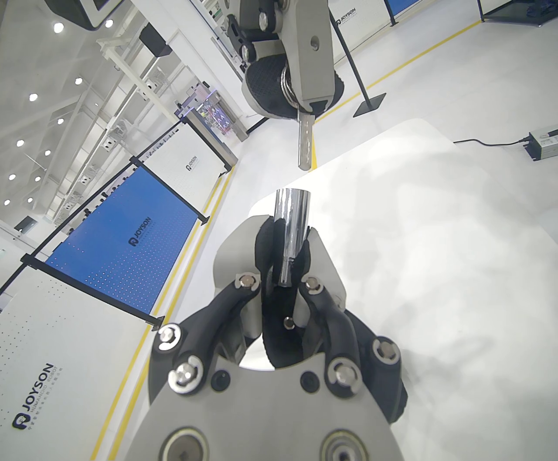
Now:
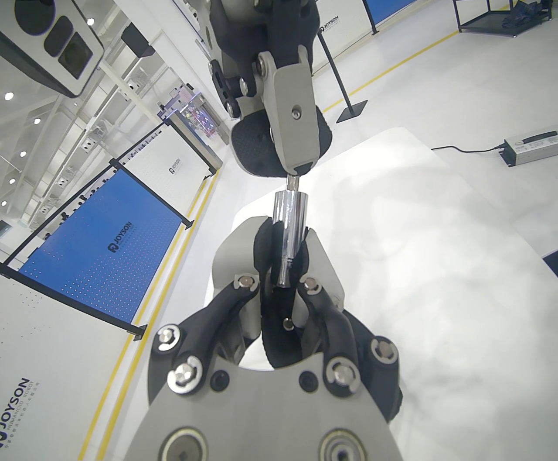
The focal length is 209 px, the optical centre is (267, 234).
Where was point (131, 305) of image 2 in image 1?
[150, 297]
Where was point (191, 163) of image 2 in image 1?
[207, 160]
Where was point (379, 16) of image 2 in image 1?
[399, 7]
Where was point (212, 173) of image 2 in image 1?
[228, 169]
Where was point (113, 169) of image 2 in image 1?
[133, 167]
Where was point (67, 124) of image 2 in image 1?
[89, 124]
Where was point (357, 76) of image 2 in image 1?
[375, 69]
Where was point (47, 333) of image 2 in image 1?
[71, 321]
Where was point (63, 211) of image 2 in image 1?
[86, 207]
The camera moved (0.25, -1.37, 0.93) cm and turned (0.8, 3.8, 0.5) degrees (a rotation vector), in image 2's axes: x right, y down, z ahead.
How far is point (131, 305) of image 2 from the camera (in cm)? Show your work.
In image 1: (150, 297)
Lens distortion: small
Without the rotation = (150, 297) rotated by (-0.8, -3.8, -0.5) degrees = (131, 304)
Disparity in y = 304 − 305 = -1 px, too small to triangulate
Depth by eye ≈ 199.2 cm
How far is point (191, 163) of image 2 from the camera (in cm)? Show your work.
In image 1: (207, 160)
Lens distortion: small
Without the rotation = (207, 160) rotated by (-0.8, -3.8, -0.5) degrees = (191, 162)
Disparity in y = 162 − 163 = -1 px, too small to triangulate
Depth by eye ≈ 356.2 cm
